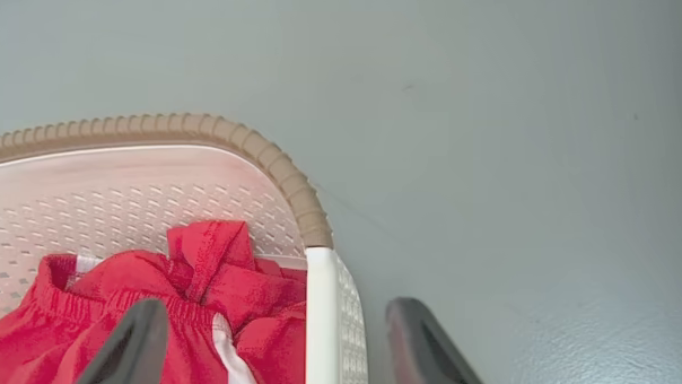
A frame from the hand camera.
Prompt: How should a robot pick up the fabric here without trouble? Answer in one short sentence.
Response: Pinch a raised fold and lift slowly so it doesn't snag or drag other fabric along.

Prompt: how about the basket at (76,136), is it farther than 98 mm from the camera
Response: Yes

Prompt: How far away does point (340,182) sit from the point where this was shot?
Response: 334 mm

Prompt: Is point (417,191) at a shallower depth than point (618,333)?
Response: No

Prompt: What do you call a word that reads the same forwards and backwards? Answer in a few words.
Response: A palindrome

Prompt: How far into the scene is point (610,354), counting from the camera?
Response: 267 mm

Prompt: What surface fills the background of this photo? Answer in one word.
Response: Floor

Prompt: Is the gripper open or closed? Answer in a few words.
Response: It is open.

